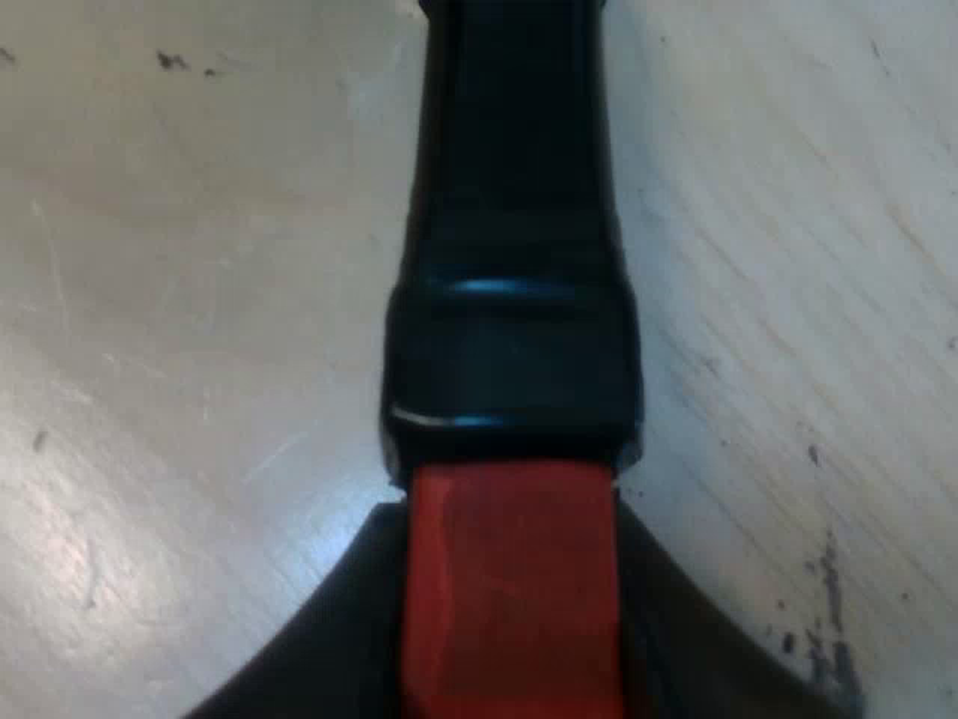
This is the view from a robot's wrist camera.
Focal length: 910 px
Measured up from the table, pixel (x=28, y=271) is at 0.0 cm.
